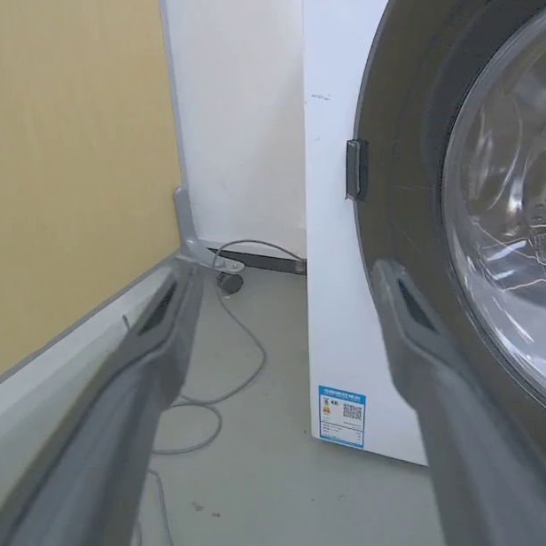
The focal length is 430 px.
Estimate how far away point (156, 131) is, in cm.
103.9
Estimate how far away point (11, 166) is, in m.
0.725
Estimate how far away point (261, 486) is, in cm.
64.4
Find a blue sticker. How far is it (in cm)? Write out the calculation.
Location: (341, 407)
Edges: (319, 415), (364, 419)
Span in the image = sqrt((364 - 319)^2 + (419 - 415)^2) = 45 px
Physical span ≈ 6.7 cm
Distance from the camera = focal length * physical span / span in the image = 430 * 6.7 / 45 = 64.0 cm
